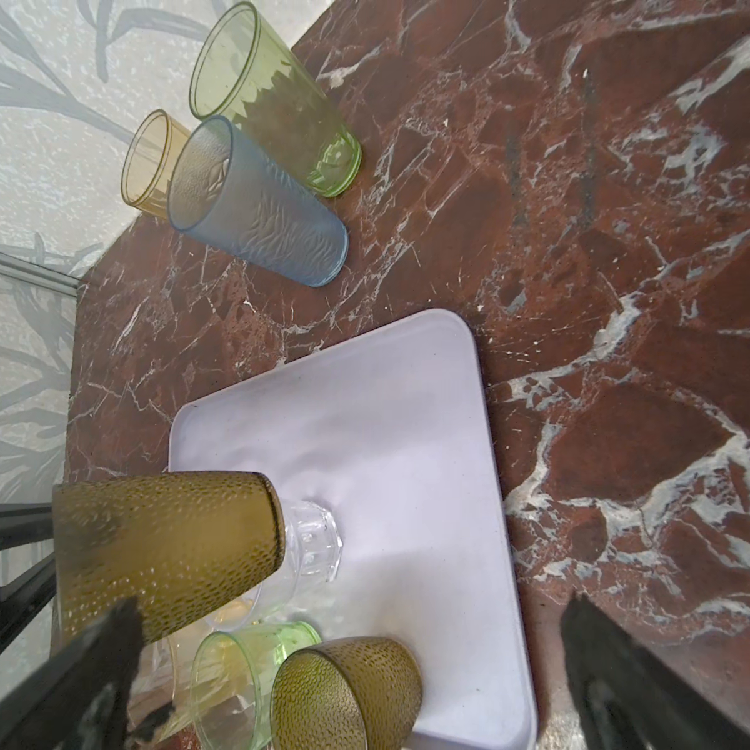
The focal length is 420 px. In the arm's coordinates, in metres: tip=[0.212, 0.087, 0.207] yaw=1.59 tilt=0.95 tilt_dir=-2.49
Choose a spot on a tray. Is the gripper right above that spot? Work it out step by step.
Tray: at (360, 425)
Spot straight below the gripper: (562, 539)
Offset right in the image ≈ -0.144 m
Offset up in the image ≈ 0.075 m
Image right, in the arm's axes = (cos(yaw), sin(yaw)) = (cos(1.59), sin(1.59)) = (-0.019, 1.000)
Image up, in the arm's axes = (-sin(yaw), cos(yaw)) = (-1.000, -0.019)
Move = offset right × image right + offset up × image up = -0.144 × (-0.019, 1.000) + 0.075 × (-1.000, -0.019) = (-0.072, -0.145) m
Goal = tip + move = (0.212, 0.087) + (-0.072, -0.145) = (0.140, -0.058) m
Distance to move = √((-0.072)² + (-0.145)²) = 0.162 m
Lined up (within 0.02 m)? 0.162 ≥ 0.02, so no
